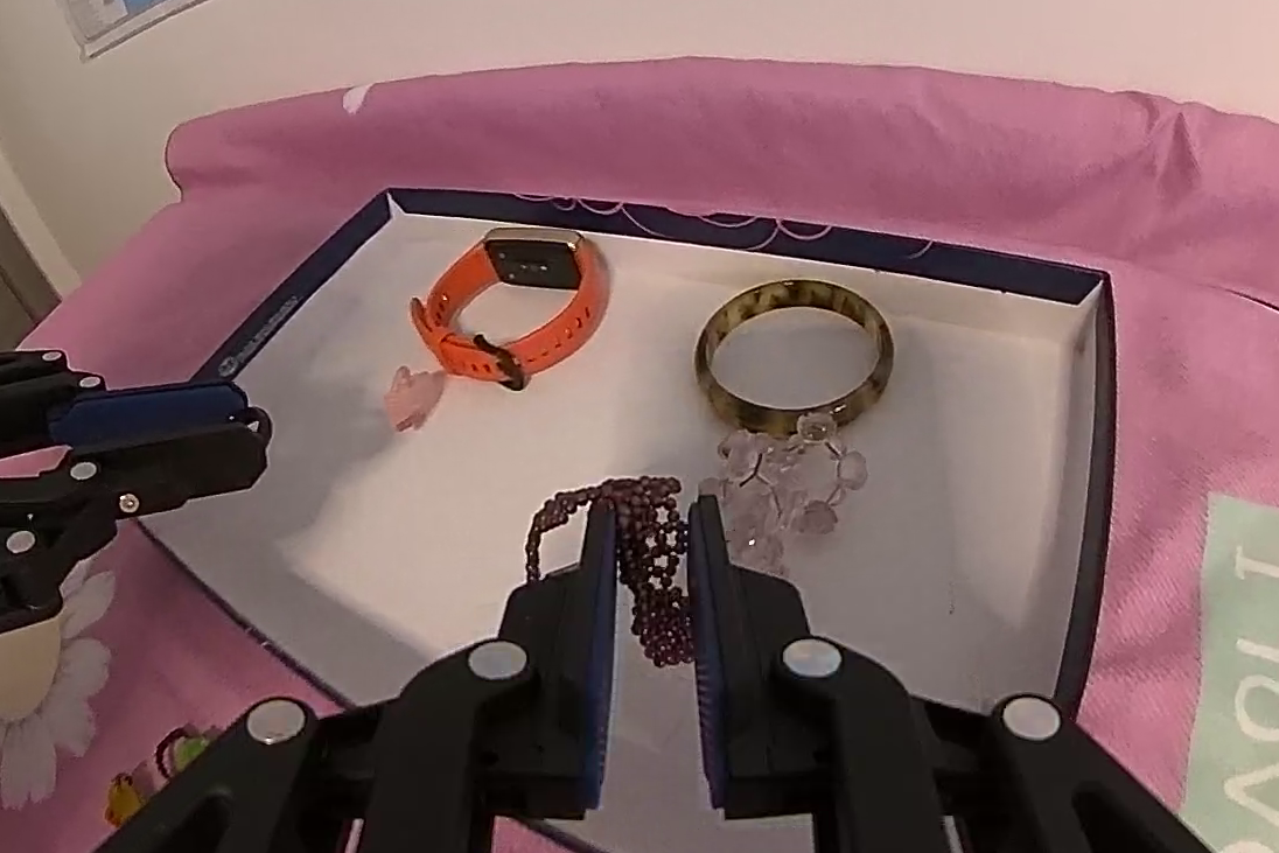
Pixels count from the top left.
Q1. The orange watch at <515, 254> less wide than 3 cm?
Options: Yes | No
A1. No

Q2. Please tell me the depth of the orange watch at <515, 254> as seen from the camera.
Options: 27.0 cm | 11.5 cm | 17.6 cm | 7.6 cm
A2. 27.0 cm

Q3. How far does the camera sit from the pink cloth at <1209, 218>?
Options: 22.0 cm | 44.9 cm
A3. 22.0 cm

